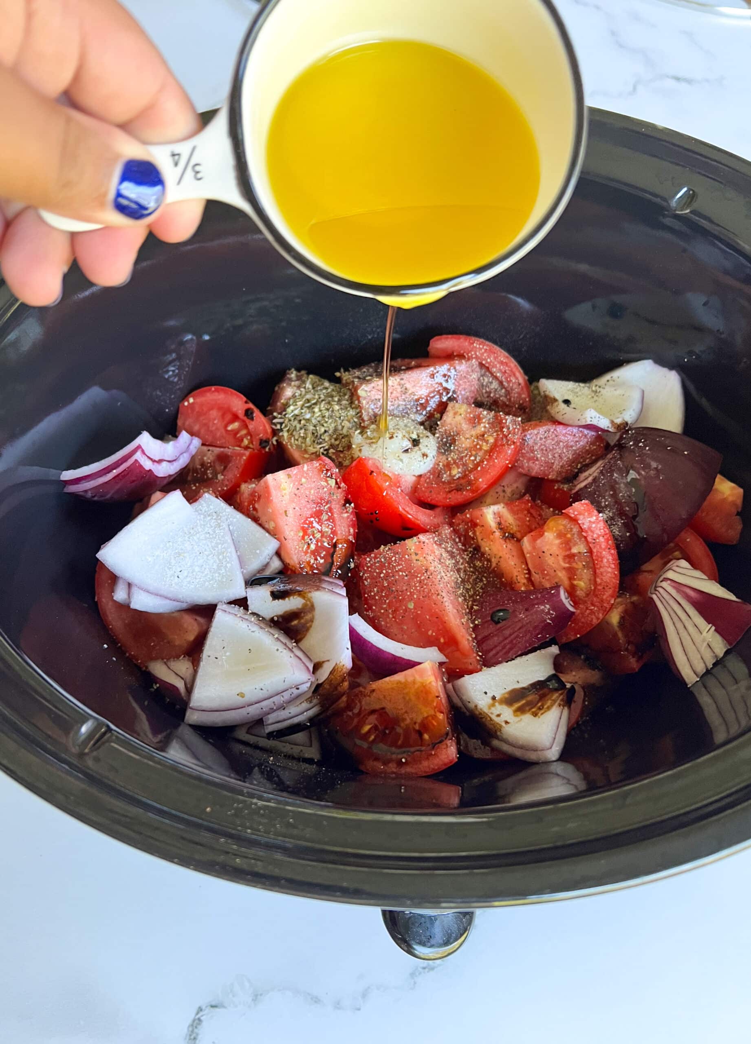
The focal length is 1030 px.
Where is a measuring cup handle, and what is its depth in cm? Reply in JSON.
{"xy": [188, 172], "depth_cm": 26.3}
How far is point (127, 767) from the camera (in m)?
0.269
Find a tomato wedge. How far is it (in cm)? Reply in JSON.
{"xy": [420, 596], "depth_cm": 34.6}
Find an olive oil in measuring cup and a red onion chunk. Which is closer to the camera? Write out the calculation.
Olive oil in measuring cup: at (401, 165), depth ≈ 29.6 cm
Red onion chunk: at (649, 489), depth ≈ 35.4 cm
Comparison: 29.6 < 35.4
Answer: olive oil in measuring cup
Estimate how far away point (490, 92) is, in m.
0.294
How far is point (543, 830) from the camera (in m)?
0.259
